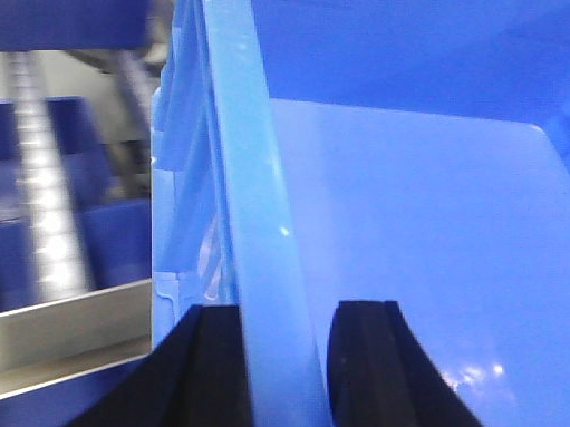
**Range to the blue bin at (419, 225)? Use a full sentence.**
From where the picture was taken, the blue bin at (419, 225) is about 35.1 centimeters away.

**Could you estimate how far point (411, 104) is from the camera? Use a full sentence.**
In this image, the depth of point (411, 104) is roughly 37.7 centimeters.

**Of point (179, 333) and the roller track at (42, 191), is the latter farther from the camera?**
Yes

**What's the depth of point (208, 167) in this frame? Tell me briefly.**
The camera is separated from point (208, 167) by 18.3 centimeters.

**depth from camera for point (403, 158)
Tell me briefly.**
From the lens, point (403, 158) is about 36.7 centimeters away.

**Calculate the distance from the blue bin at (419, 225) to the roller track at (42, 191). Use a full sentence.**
The blue bin at (419, 225) and the roller track at (42, 191) sit about 39.4 centimeters from each other.

